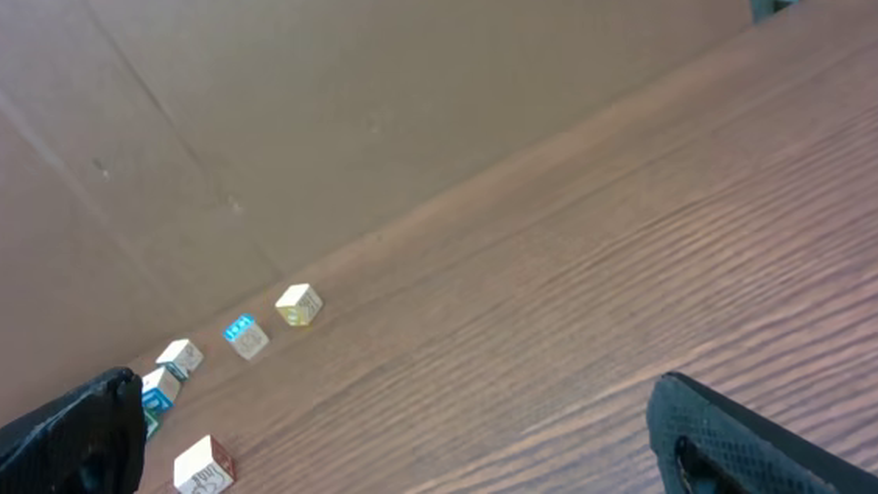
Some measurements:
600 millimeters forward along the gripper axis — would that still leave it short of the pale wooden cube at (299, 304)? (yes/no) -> No
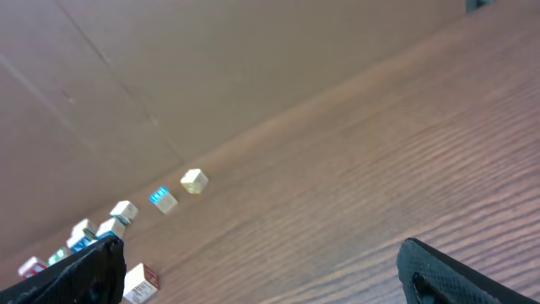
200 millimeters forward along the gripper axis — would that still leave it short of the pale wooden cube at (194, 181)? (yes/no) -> Yes
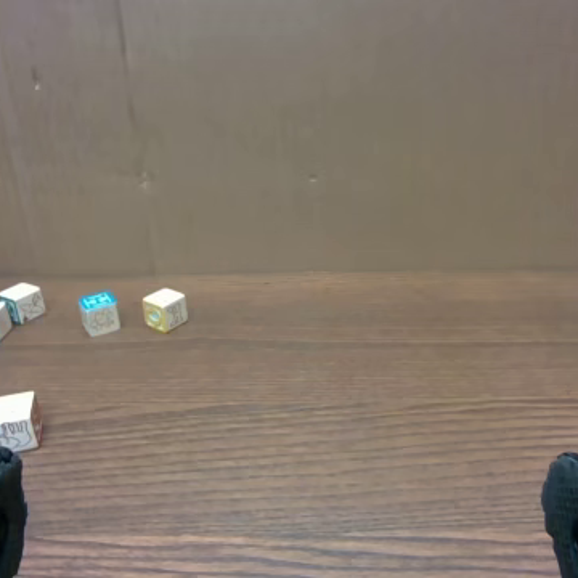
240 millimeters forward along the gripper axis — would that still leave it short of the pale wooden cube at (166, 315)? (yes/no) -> Yes
